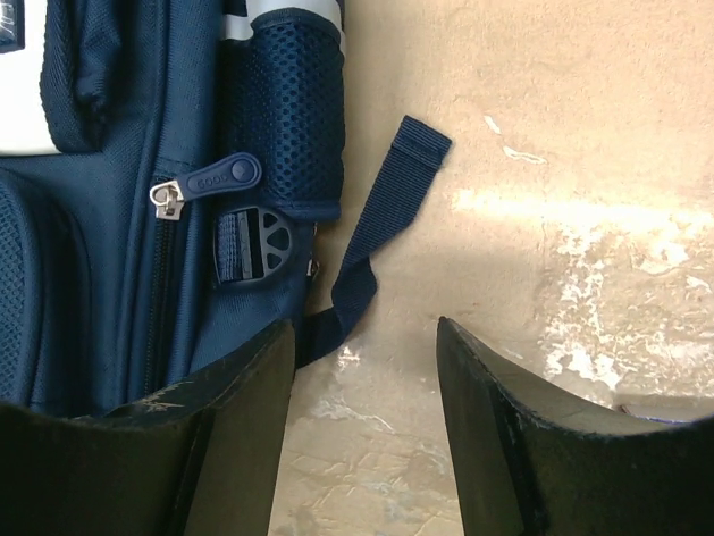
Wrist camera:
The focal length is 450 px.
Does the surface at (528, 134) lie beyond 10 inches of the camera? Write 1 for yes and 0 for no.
0
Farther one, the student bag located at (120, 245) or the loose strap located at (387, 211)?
The loose strap, by depth.
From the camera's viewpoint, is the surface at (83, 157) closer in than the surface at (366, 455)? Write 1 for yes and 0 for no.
1
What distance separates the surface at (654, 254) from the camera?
Roughly 6.9 inches.
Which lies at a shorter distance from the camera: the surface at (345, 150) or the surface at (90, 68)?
The surface at (90, 68) is in front.
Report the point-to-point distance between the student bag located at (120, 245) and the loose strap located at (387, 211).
roughly 4.2 inches
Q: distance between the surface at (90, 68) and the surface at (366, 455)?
They're about 7.7 inches apart.
